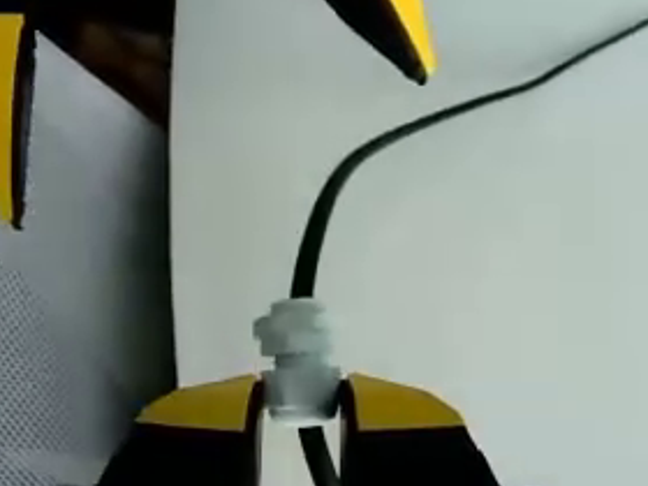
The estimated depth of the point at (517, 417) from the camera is 23.2 centimeters.
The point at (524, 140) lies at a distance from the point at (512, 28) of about 10.9 centimeters.
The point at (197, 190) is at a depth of 28.6 centimeters.
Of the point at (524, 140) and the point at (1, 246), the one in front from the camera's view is the point at (1, 246).
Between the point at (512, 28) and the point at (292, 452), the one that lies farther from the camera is the point at (512, 28).
